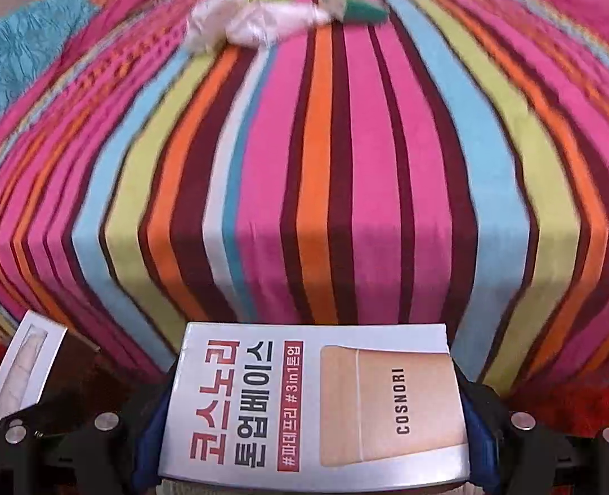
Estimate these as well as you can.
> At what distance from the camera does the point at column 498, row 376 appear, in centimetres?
24.7 centimetres
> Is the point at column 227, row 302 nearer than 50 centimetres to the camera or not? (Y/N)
Y
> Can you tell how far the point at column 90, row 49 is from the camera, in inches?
21.0 inches
